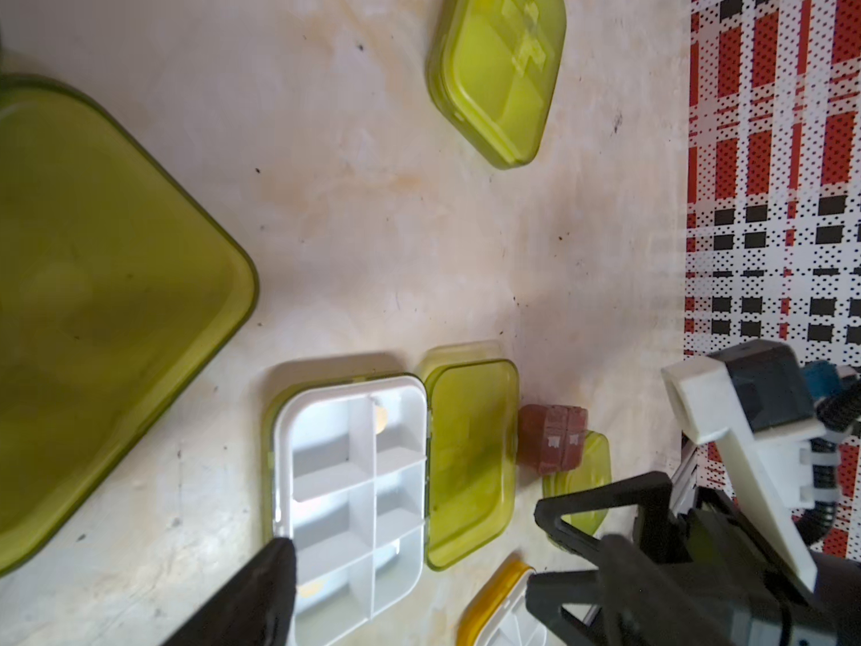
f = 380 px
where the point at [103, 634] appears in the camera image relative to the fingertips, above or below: below
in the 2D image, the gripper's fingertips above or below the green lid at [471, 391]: below
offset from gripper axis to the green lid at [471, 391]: right by 1.5 centimetres, then down by 2.8 centimetres
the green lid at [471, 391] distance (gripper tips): 11.3 centimetres
